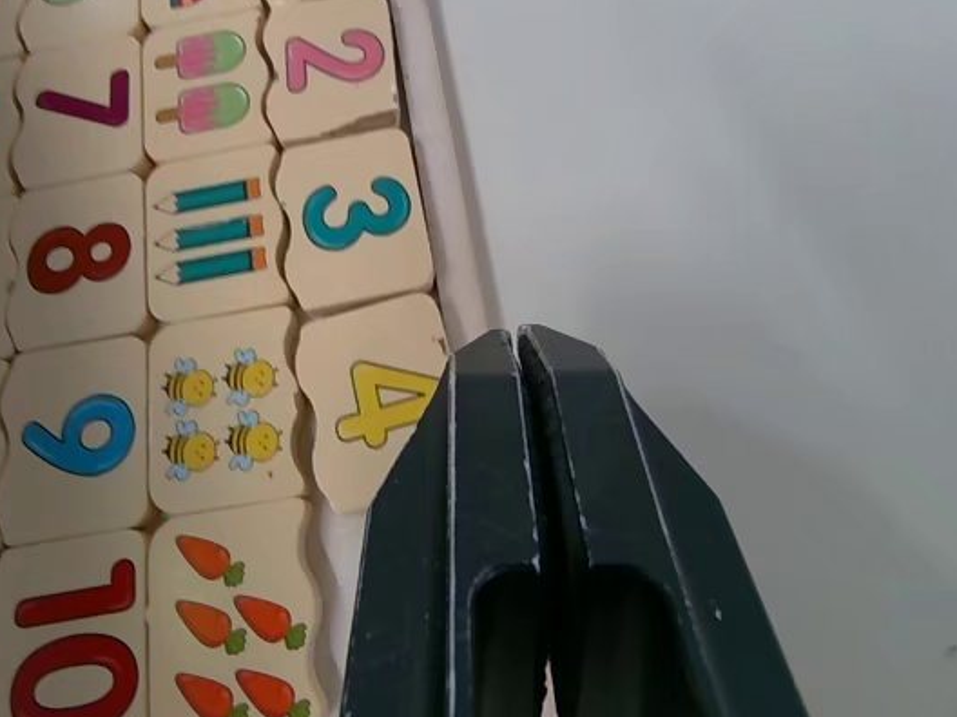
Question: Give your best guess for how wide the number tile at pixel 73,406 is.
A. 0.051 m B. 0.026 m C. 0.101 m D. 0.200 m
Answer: B

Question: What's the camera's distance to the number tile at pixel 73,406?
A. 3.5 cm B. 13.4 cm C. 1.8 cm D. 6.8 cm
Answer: B

